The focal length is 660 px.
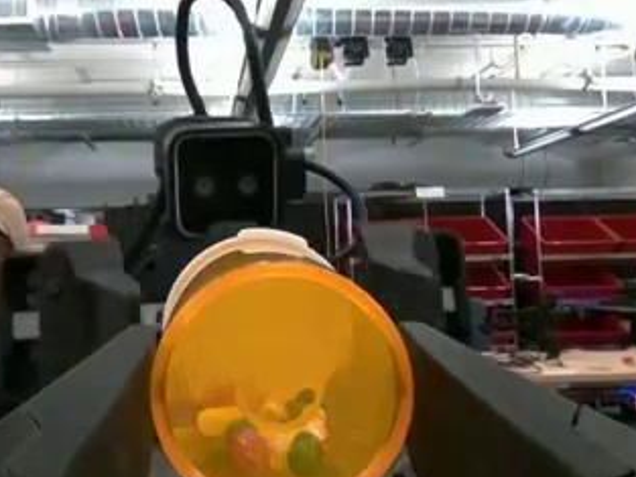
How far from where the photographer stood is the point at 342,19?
12.674 feet

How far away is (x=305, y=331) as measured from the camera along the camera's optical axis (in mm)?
98

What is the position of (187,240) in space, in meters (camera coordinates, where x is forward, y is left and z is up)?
(0.268, 0.055, -0.001)

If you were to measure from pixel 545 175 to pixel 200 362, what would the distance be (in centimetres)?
555.5

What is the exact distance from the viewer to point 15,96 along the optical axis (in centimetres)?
446.3

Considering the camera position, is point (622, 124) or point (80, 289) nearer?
point (80, 289)

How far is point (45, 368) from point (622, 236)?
15.059 feet

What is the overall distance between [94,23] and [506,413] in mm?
3909

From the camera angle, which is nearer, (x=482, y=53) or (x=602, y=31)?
(x=602, y=31)

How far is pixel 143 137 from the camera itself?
16.381ft

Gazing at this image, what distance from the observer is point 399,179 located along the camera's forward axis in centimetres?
516.5

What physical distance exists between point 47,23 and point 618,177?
14.158ft

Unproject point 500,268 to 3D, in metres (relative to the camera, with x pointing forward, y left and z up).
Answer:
(4.136, -1.053, -0.180)

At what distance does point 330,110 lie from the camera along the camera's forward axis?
4890 millimetres

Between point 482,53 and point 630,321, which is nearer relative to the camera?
point 630,321

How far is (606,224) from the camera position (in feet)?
14.516

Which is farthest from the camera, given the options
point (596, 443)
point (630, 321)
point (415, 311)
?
point (630, 321)

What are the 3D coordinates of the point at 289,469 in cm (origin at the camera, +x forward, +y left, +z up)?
(9.8, 0.5, -3.4)

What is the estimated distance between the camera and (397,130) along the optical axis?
5.186 m

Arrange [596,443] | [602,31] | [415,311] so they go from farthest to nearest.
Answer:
[602,31] → [415,311] → [596,443]

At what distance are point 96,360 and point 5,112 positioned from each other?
5.139 metres

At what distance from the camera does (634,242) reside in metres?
4.374

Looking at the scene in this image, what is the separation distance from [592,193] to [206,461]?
16.848ft
